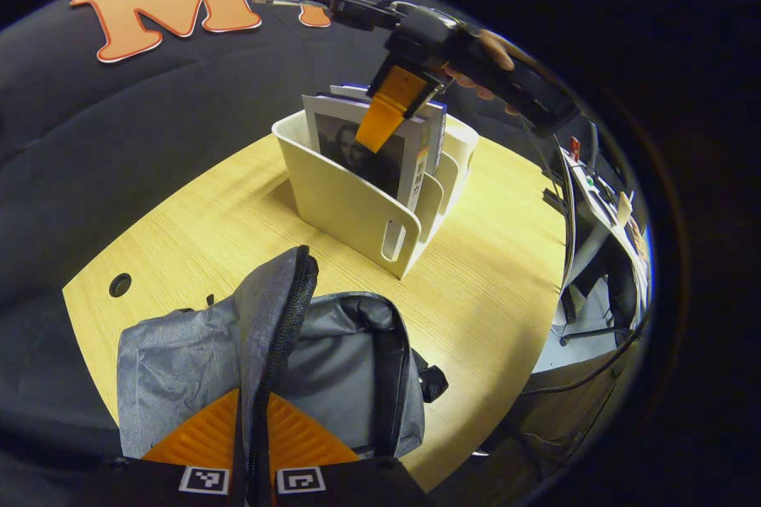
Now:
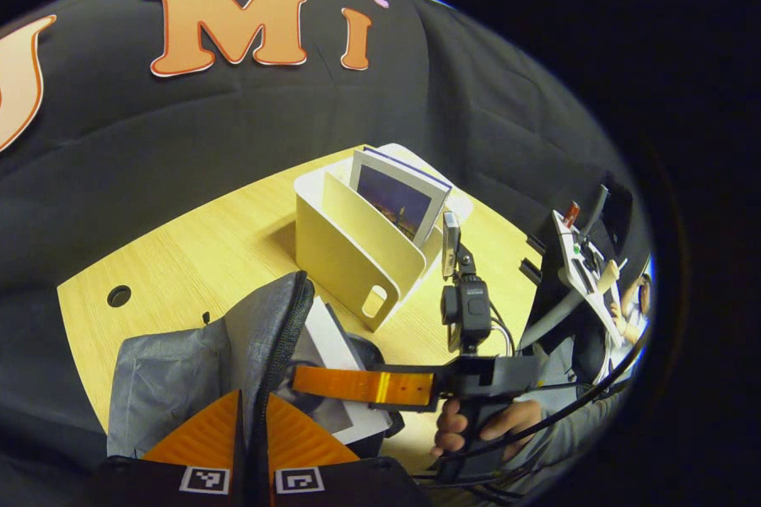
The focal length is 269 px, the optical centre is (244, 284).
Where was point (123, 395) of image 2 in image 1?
[130, 388]
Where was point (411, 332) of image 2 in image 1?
[443, 275]
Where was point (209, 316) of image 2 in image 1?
[213, 298]
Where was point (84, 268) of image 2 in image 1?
[85, 265]
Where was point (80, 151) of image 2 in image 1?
[49, 147]
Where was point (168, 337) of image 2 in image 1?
[170, 322]
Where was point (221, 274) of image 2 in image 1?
[221, 243]
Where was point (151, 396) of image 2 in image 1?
[159, 386]
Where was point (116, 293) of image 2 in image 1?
[118, 283]
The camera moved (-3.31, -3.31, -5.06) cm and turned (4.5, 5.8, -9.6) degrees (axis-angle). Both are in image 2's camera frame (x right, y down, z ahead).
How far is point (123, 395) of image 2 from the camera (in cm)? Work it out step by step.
Match in image 1: (130, 388)
Lens distortion: too large to triangulate
Depth ~ 34.4 cm
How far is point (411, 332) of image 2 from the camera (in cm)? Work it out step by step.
Match in image 1: (443, 275)
Lens distortion: too large to triangulate
Depth ~ 40.8 cm
